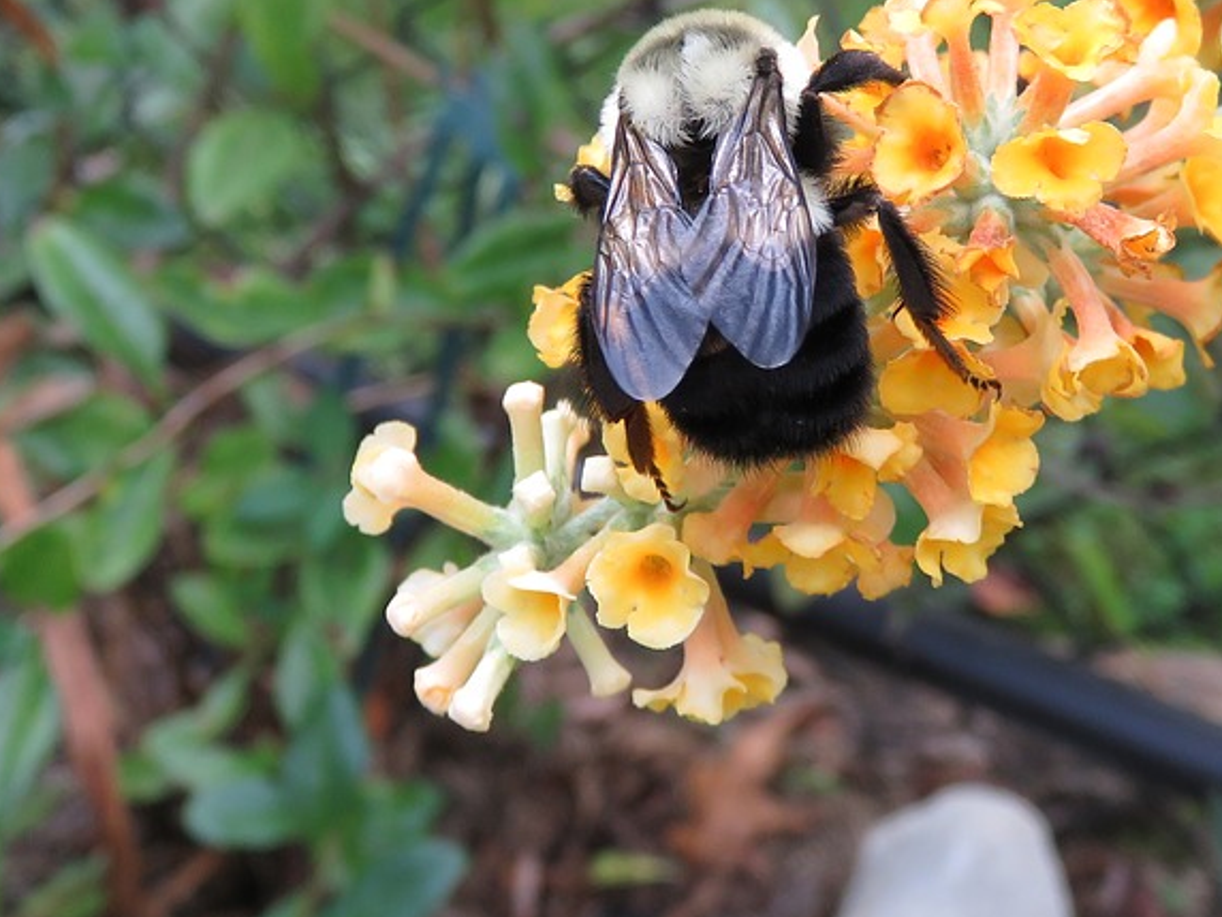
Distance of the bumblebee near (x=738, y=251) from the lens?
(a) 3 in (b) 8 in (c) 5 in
(c) 5 in

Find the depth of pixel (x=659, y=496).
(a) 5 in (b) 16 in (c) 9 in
(a) 5 in

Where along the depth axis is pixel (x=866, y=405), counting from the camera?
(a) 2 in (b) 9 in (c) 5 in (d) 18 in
(c) 5 in

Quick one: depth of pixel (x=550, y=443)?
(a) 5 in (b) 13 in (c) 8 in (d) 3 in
(a) 5 in

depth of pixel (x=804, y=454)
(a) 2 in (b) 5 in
(b) 5 in

